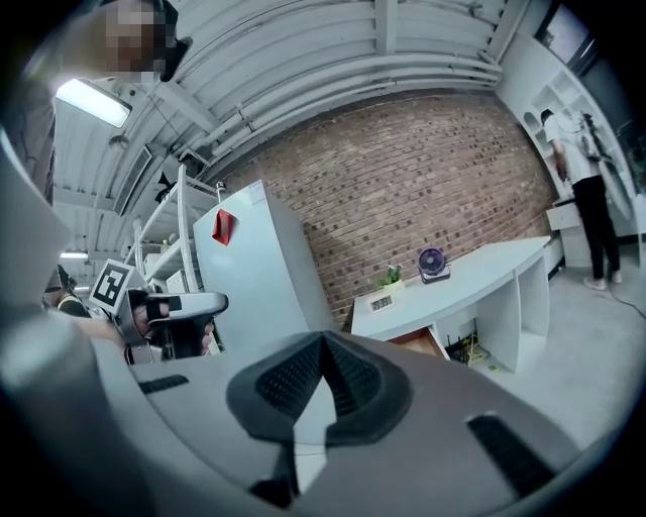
**Is it the case that the brick wall at column 404, row 193 is closer to the camera than the potted plant at column 392, row 275? (yes/no)**
No

**The spot at column 295, row 152 and the digital clock at column 381, row 303: which of them is farther from the lens?**
spot at column 295, row 152

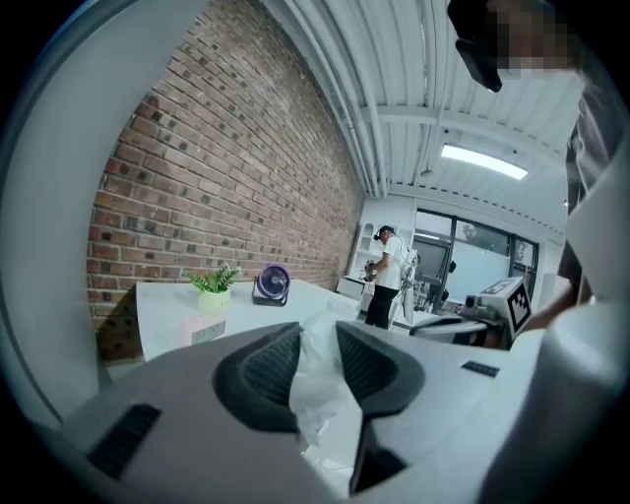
**Is it the case that the spot at column 293, row 212 is closer to the camera than the spot at column 358, row 152? (yes/no)**
Yes

**The spot at column 370, row 198 and the spot at column 412, row 140: which of them is farther from the lens?**
spot at column 370, row 198

